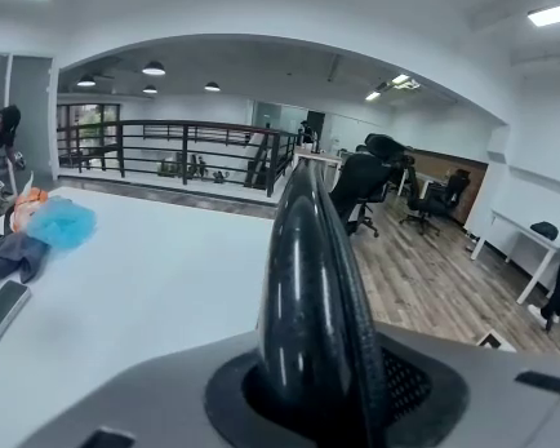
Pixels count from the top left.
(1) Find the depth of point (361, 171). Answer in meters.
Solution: Close to 1.122 m.
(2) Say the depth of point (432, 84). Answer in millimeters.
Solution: Maybe 1791 mm.
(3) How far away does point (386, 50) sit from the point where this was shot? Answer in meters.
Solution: I'd say 1.714 m.
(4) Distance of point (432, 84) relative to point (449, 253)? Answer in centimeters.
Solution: 240.8 cm or so.
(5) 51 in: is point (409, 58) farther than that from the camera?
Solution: yes
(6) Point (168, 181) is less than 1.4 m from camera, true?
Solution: no
